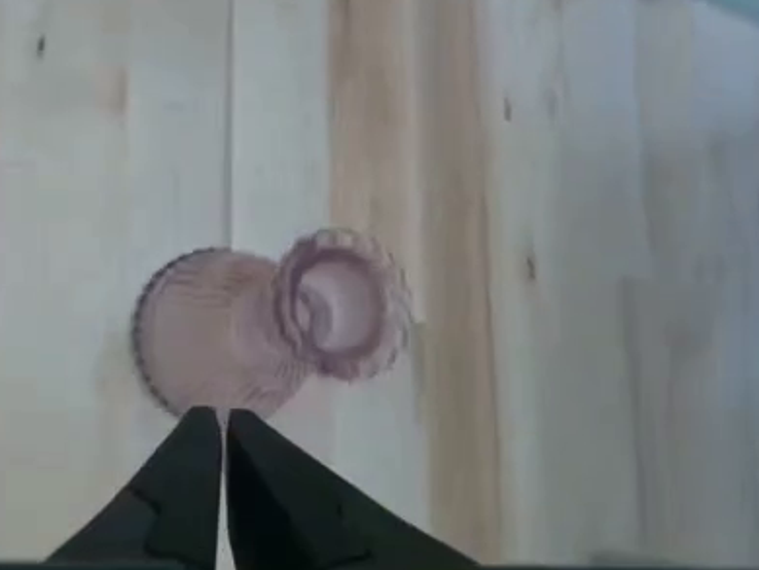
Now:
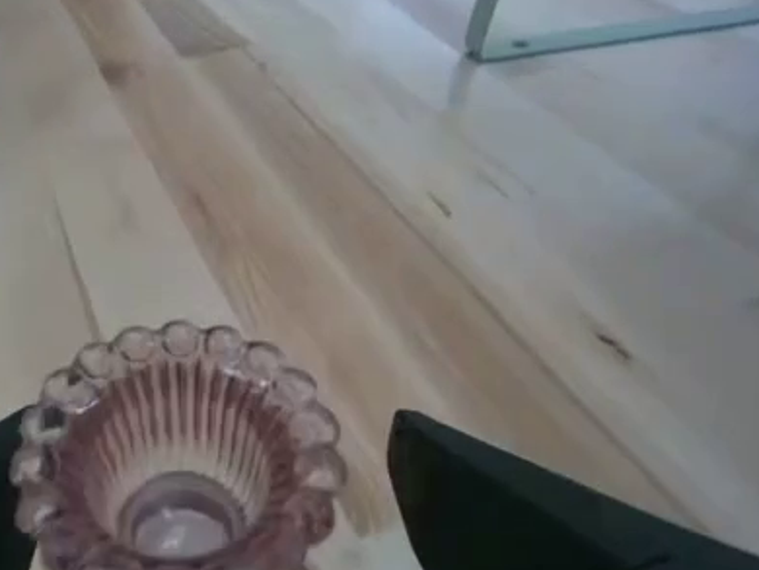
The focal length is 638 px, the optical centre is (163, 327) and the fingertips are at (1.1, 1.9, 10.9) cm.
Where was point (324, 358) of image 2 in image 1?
[370, 188]
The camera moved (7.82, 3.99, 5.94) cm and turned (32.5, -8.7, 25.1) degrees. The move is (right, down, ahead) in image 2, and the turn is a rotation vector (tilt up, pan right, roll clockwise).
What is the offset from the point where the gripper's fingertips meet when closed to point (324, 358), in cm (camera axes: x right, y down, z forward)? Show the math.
Same point in image 1: (370, 188)
Lens distortion: small
Corrected for the turn = (370, 188) rotated by (-32.5, 8.7, -25.1) degrees = (479, 447)
Shift in x = 479 - 324 = 155 px
Pixels from centre = 479 - 163 = 316 px
Depth = (focal length * move right - pixels from centre * move ahead) / shift = (638 * 7.82 - 316 * 5.94) / 155 = (4989.16 - 1877.04) / 155 = 3112.12 / 155 = 20.1 cm
Right of the camera = (x - centre x) * depth / focal length = (324 - 163) * 20.1 / 638 = 5.1 cm
Down from the camera = (y - centre y) * depth / focal length = (358 - 327) * 20.1 / 638 = 1.0 cm
From the fingertips = (right, down, depth) - fingertips = (5.1, 1.0, 20.1) - (1.1, 1.9, 10.9) = (4.0, -0.9, 9.2) cm
Would closing now pinch that exact spot? no
